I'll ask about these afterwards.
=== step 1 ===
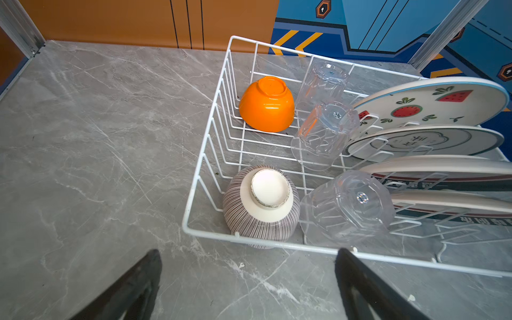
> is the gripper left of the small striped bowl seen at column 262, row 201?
yes
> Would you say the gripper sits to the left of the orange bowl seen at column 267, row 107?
yes
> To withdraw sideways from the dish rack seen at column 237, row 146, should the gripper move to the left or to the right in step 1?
right
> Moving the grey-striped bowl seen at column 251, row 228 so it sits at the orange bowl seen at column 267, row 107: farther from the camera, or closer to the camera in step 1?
farther
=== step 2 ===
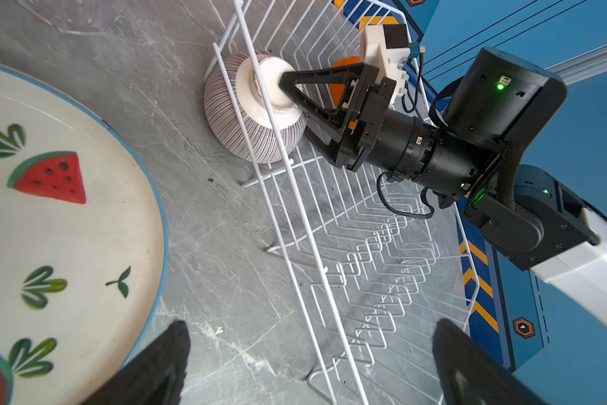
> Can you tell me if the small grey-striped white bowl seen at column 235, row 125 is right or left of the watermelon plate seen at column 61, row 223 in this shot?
right
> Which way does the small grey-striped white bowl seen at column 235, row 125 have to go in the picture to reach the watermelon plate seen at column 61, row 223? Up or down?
down
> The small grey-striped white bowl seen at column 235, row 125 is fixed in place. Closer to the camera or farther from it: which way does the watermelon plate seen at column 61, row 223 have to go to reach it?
farther
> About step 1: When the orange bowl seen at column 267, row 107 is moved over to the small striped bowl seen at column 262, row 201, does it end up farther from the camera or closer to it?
closer
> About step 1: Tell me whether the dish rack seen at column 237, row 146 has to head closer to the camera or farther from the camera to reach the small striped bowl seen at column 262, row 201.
closer
